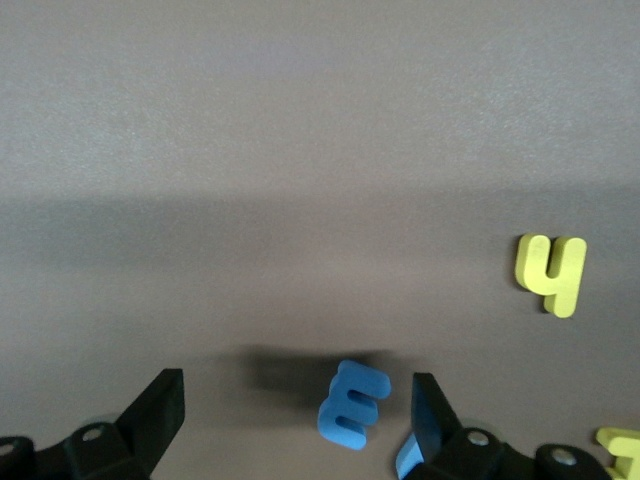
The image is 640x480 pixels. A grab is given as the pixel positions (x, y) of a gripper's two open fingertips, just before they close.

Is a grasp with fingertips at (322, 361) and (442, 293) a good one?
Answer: No

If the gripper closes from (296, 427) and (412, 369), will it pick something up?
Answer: Yes

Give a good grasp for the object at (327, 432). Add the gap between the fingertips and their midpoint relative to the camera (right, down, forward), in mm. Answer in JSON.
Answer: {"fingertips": [[302, 381], [398, 418]], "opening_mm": 46, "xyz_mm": [13, 70, 172]}

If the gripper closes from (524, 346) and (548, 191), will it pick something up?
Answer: Yes

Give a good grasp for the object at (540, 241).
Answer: [[488, 270], [598, 274]]

